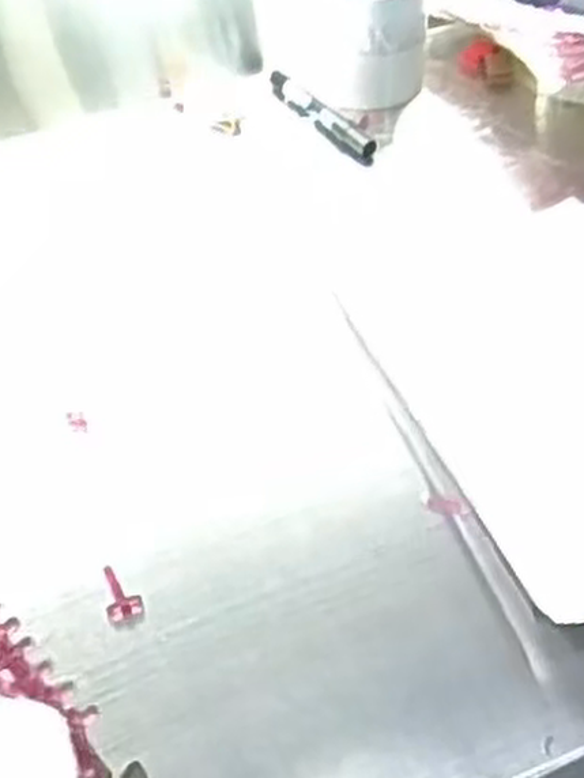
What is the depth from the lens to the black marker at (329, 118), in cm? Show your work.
Opposite edges: (270, 73), (374, 159)
Real size across the view ≈ 10.3 cm
Apparent size = √((374 - 270)² + (159 - 73)²) = 135 px
Focal length ≈ 1080 px
Depth = focal length × real size / apparent size = 1080 × 10.3 / 135 = 82.4 cm
